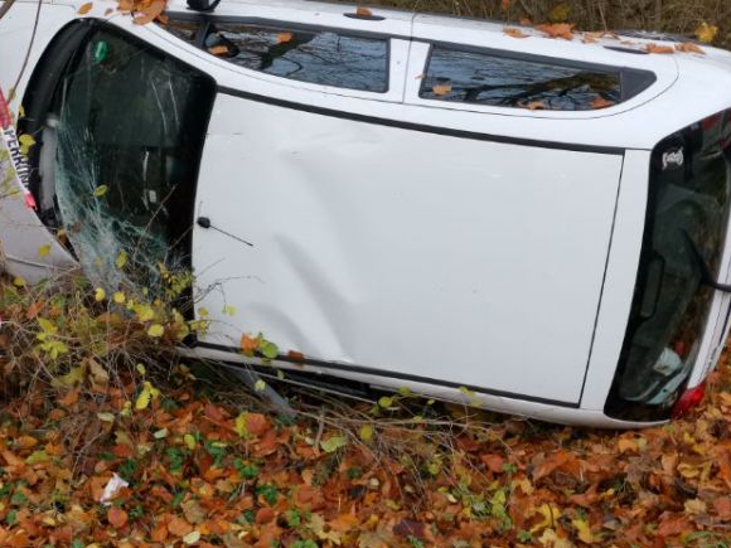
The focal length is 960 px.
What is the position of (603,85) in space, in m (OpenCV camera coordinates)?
(0.95, -0.76, 3.93)

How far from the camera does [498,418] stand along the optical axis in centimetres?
450

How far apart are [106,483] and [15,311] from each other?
32.7 inches

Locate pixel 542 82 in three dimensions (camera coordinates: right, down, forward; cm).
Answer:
(71, -77, 393)

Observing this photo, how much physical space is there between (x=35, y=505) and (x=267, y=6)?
237cm

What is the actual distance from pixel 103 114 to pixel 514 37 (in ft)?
6.00

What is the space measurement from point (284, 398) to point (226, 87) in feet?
4.82

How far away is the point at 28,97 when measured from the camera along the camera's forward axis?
168 inches

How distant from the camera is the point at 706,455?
4.34 meters

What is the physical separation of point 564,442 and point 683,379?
2.02ft

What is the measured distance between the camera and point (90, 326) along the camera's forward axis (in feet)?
13.2

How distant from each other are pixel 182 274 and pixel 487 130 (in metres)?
1.39

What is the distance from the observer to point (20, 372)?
429cm

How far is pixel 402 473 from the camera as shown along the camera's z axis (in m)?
4.24

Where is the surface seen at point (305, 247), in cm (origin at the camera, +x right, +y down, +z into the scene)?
(-25, -11, 395)

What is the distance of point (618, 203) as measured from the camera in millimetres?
3763

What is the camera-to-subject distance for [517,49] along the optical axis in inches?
159

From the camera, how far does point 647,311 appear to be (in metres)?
3.92
